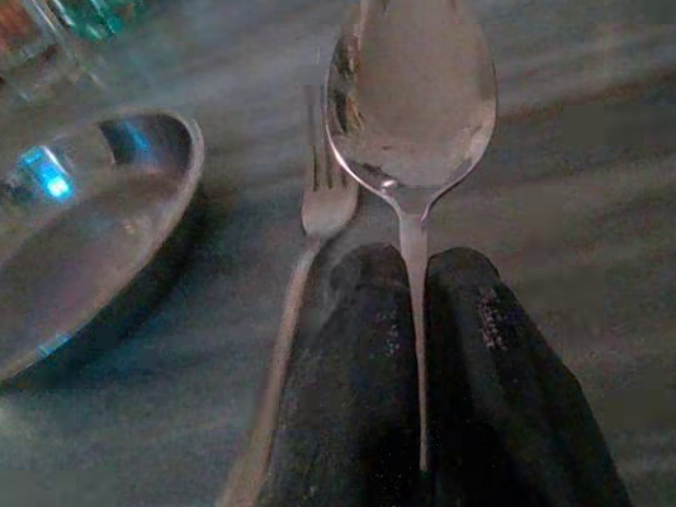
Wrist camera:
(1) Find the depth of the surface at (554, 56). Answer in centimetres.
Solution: 19.8
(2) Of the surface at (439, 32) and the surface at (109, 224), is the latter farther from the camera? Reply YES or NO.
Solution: YES
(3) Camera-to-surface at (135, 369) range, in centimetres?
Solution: 17.4
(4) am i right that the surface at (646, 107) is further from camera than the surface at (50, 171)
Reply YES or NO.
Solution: NO
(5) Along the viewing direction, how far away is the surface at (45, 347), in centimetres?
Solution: 16.1
